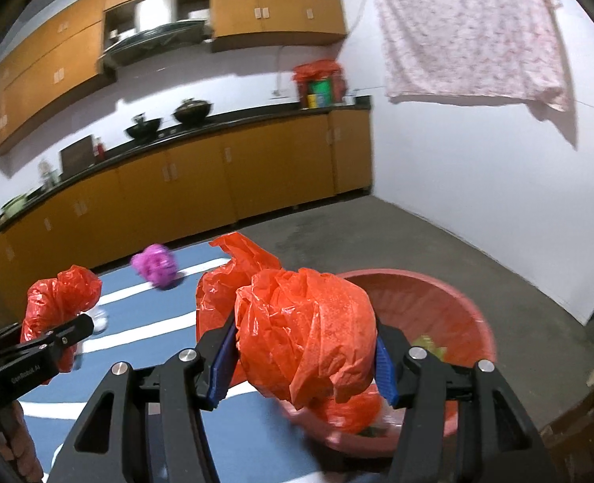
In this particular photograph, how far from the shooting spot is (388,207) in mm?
1805

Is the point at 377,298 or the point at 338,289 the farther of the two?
the point at 377,298

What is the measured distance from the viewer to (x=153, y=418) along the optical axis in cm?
18.3

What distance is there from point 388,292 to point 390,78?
1606mm

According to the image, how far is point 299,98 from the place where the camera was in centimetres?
196.7

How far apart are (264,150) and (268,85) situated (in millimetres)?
823

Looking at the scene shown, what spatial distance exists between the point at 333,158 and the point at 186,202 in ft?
3.723

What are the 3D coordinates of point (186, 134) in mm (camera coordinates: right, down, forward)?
(-717, -696, 1363)

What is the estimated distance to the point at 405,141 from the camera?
4.847ft

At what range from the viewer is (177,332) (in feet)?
0.987

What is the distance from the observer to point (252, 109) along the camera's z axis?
1.910 meters

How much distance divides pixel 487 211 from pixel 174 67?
2.517 meters

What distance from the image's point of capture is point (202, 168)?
4.927 feet

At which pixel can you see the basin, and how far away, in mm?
(463, 301), 278 mm

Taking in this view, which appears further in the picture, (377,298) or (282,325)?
(377,298)

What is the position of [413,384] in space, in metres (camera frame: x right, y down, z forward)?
(0.035, 0.044, 0.059)

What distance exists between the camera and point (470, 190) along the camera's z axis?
110.1 centimetres

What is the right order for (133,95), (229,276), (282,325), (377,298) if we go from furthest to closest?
(133,95), (377,298), (229,276), (282,325)
